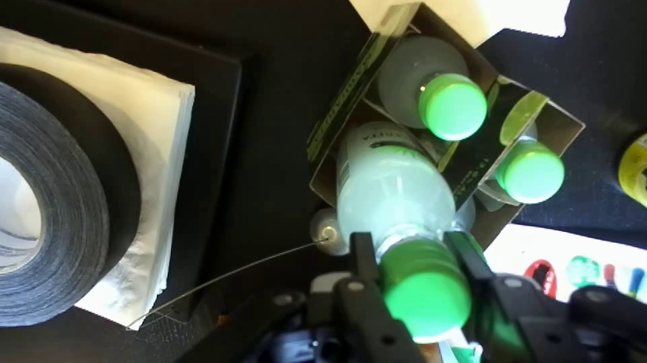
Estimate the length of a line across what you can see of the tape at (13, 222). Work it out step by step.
True span ≈ 15.7 cm
Edges: (13, 65), (13, 325)
Span in the image = 325 - 65 = 260 px
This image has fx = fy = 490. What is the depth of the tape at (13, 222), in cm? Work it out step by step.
Distance from the camera = focal length × true span / span in the image = 490 × 15.7 / 260 = 29.6 cm
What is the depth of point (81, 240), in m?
0.286
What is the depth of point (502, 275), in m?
0.135
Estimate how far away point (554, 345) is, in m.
0.096
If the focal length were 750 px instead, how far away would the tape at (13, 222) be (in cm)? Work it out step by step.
Distance from the camera = focal length × true span / span in the image = 750 × 15.7 / 260 = 45.3 cm
